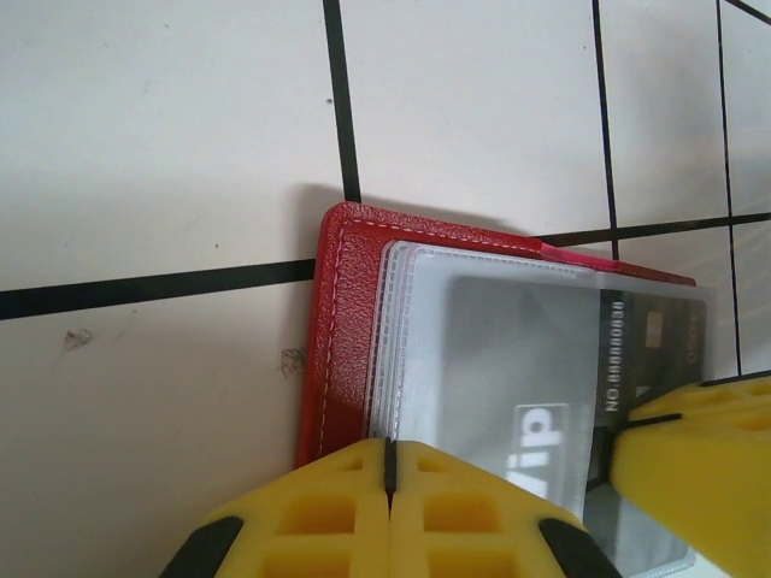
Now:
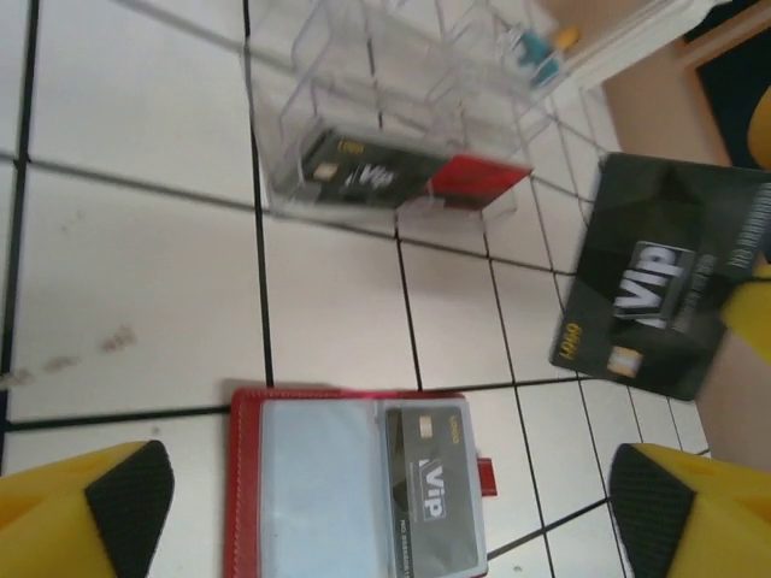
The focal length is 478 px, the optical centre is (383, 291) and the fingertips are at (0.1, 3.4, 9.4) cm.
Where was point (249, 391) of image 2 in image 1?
[357, 215]
